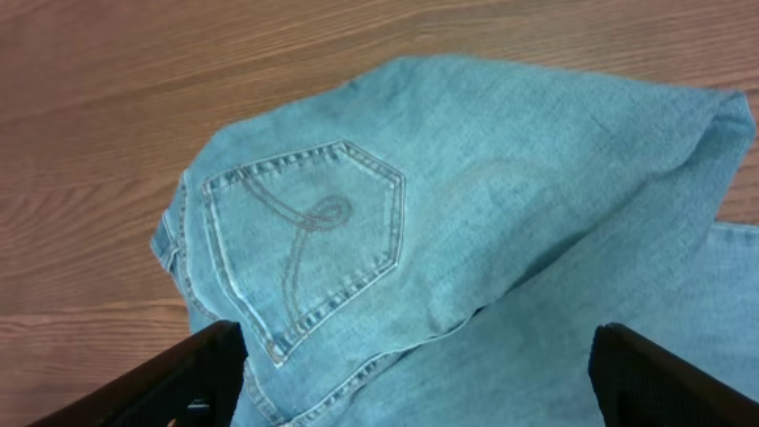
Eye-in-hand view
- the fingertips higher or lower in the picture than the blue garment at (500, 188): lower
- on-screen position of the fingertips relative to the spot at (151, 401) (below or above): above
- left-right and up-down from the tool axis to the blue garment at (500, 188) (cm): right 5.0 and down 3.6
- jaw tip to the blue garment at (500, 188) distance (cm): 17.4
